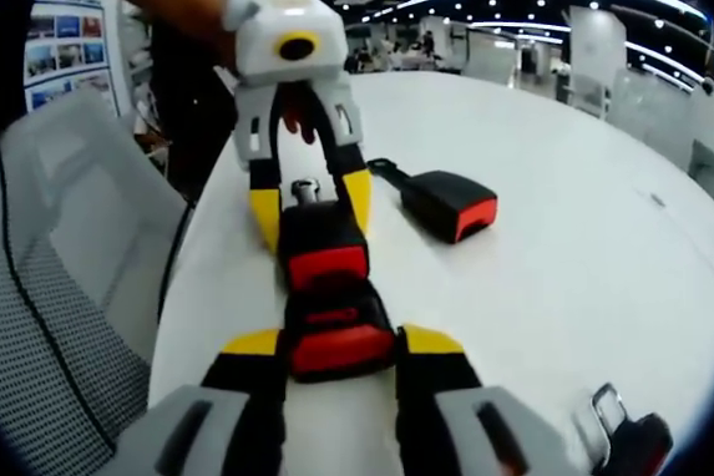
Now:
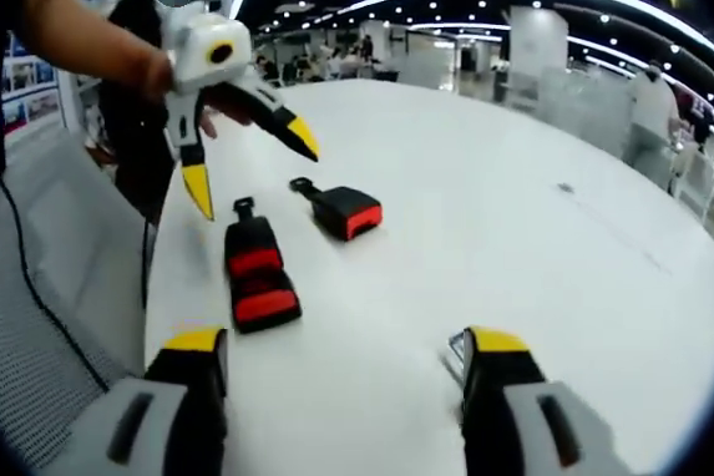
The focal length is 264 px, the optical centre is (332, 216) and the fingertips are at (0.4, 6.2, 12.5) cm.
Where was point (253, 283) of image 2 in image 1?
[324, 302]
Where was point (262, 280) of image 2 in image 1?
[337, 298]
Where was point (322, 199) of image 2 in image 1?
[418, 186]
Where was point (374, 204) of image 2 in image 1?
[490, 197]
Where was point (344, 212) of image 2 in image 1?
[453, 204]
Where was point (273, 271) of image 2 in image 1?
[354, 280]
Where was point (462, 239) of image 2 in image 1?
[580, 252]
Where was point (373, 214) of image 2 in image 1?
[487, 210]
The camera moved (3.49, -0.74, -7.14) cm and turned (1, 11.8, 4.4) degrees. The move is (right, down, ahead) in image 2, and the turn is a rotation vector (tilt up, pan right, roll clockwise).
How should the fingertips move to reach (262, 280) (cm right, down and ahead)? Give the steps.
Match in image 1: (337, 298)
Lens distortion: too large to triangulate
Depth ≈ 18.8 cm
Right of the camera ≈ -5.2 cm
Down from the camera ≈ 4.8 cm
From the fingertips = (right, down, depth) - fingertips = (-5.2, 4.8, 18.8) - (0.4, 6.2, 12.5) = (-5.6, -1.4, 6.3) cm
Between the fingers? no
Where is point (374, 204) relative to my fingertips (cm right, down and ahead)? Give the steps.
Match in image 1: (490, 197)
Lens distortion: too large to triangulate
Depth ≈ 26.3 cm
Right of the camera = (x - centre x) · depth / focal length = (374 - 332) · 26.3 / 264 = 4.2 cm
Down from the camera = (y - centre y) · depth / focal length = (204 - 216) · 26.3 / 264 = -1.2 cm
From the fingertips = (right, down, depth) - fingertips = (4.2, -1.2, 26.3) - (0.4, 6.2, 12.5) = (3.8, -7.4, 13.8) cm
Between the fingers? no
